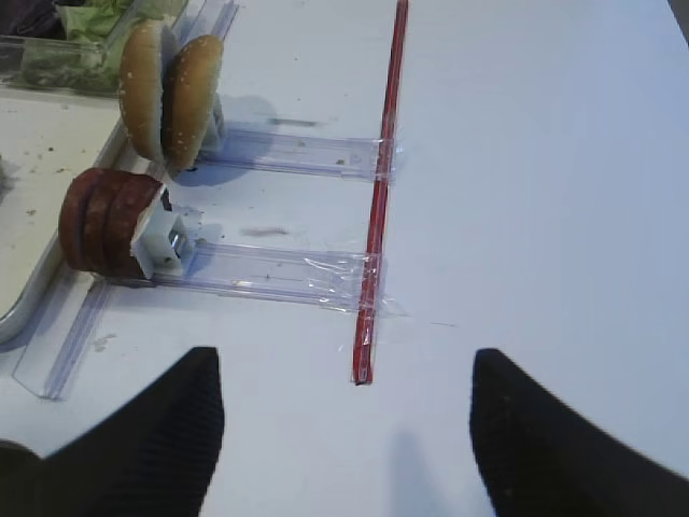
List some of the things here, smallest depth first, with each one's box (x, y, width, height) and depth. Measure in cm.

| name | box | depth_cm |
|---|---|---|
| brown burger patty | [58, 168, 48, 102] | 28.8 |
| brown burger patty | [82, 170, 50, 106] | 29.2 |
| brown burger patty | [103, 174, 60, 103] | 30.3 |
| red stick | [353, 0, 56, 385] | 30.9 |
| clear plastic rail | [13, 0, 381, 400] | 31.2 |
| white tray | [0, 92, 121, 252] | 40.3 |
| clear plastic container | [0, 0, 206, 97] | 41.7 |
| green lettuce | [18, 0, 169, 94] | 42.7 |

